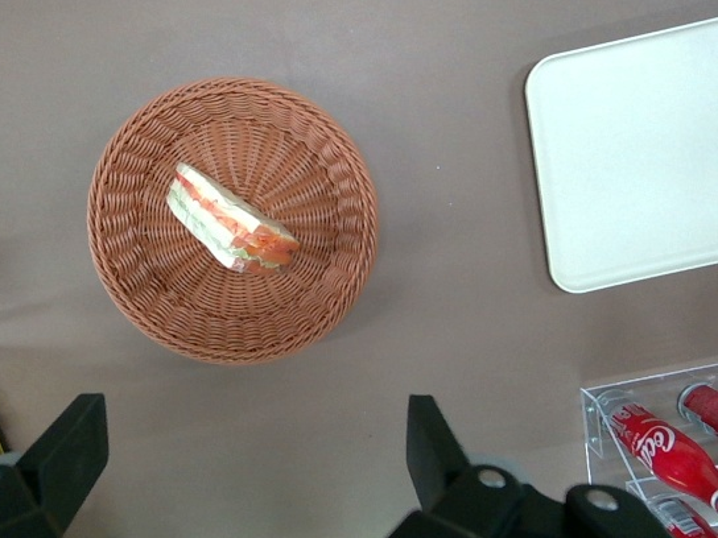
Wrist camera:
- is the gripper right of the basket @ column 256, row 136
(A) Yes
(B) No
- (A)
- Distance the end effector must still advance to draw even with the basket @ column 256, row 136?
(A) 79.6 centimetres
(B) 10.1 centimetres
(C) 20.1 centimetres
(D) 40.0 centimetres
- (D)
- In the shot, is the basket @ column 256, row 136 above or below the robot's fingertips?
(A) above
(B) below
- (A)
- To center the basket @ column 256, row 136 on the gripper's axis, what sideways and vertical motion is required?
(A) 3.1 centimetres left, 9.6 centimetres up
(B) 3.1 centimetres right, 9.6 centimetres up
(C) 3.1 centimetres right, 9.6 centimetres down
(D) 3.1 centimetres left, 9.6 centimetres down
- (A)
